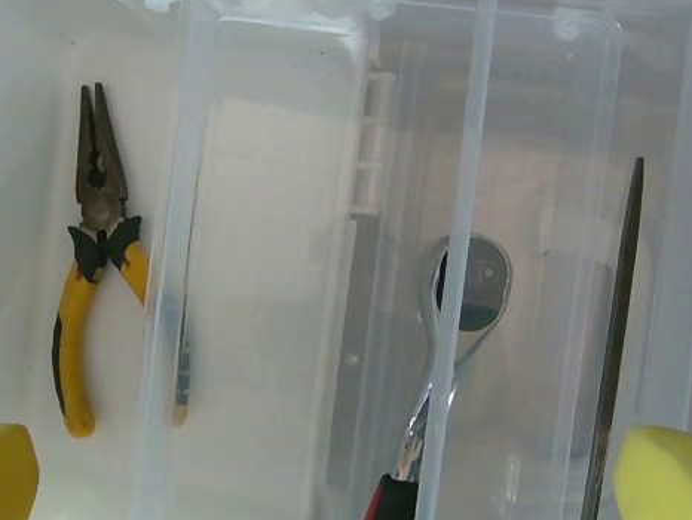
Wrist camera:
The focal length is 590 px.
Tell me the distance from the viewpoint to the screwdriver at column 611, row 366. [mm] Roughly is fine. Number only.
Answer: 159
please estimate depth for pixel column 468, row 410
[mm] Roughly is fine. Number only.
Answer: 272
In three-dimensional space, how far apart are pixel column 398, row 274 and the screwdriver at column 611, row 366 (mm)? Roughly is fine. Number only.
Answer: 121
I need to know: is the red-black ratchet at column 462, row 299 over 400 millimeters from the camera? True or false?
Answer: False.
Depth of pixel column 398, row 274 from the viewer (mm)? Roughly is fine. Number only.
Answer: 269
Please report the distance between the lens and pixel column 487, row 110. [mm] Roughly is fine. Number only.
Answer: 267
